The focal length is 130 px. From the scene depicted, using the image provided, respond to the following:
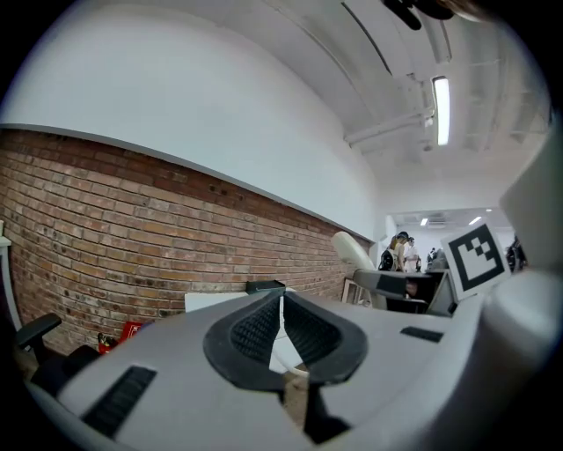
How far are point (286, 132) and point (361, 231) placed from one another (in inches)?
72.09

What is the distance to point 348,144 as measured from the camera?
1.898 m

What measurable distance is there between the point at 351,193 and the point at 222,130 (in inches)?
68.72

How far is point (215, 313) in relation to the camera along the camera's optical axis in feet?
0.219

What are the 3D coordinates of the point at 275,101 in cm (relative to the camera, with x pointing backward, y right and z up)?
(-87.8, -5.0, 104.5)

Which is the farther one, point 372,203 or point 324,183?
point 372,203

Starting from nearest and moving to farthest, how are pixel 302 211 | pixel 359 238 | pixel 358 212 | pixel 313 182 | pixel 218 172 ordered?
1. pixel 218 172
2. pixel 313 182
3. pixel 302 211
4. pixel 358 212
5. pixel 359 238

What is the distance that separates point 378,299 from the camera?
0.473 feet

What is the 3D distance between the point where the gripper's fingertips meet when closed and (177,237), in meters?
0.769

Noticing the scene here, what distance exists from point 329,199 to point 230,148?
3.421 feet

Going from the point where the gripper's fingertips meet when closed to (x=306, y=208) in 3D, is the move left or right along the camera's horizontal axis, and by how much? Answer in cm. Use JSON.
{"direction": "right", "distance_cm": 19.7}

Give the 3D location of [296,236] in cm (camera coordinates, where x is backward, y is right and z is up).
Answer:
(-119.4, 12.9, -9.8)

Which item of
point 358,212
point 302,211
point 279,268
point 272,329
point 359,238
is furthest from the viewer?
point 359,238

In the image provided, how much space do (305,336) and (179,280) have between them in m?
0.825

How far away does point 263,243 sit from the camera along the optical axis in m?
0.974

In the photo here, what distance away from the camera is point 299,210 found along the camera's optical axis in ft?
4.038

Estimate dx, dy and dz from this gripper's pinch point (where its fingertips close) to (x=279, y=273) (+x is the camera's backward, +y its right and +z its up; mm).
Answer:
(-948, -28, -341)

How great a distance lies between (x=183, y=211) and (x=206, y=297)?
0.503 meters

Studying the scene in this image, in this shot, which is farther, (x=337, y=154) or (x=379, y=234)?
(x=379, y=234)

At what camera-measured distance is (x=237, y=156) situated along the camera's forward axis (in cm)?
70.0

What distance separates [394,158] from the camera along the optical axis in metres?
2.309

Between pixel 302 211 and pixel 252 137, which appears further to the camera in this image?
pixel 302 211

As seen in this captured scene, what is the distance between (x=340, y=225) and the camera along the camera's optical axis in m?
1.531

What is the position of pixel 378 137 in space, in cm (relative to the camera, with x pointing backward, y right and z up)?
(-160.7, 154.1, 139.9)

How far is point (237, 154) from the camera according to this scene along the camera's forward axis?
2.282 ft

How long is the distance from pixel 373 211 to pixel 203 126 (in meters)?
3.193

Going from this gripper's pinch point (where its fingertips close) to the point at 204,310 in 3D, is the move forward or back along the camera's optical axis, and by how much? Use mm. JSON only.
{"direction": "back", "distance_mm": 42}
